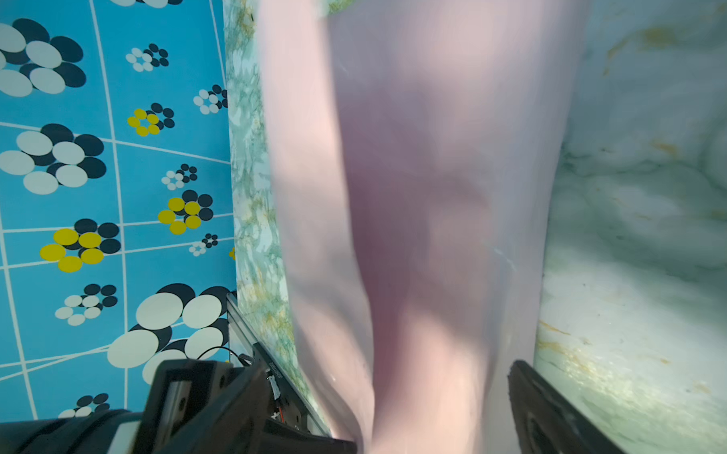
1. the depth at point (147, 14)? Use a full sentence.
The depth of point (147, 14) is 53.0 centimeters.
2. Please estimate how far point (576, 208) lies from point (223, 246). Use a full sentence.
Point (576, 208) and point (223, 246) are 71.2 centimeters apart.
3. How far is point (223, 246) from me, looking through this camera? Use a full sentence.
The camera depth at point (223, 246) is 68.2 centimeters.
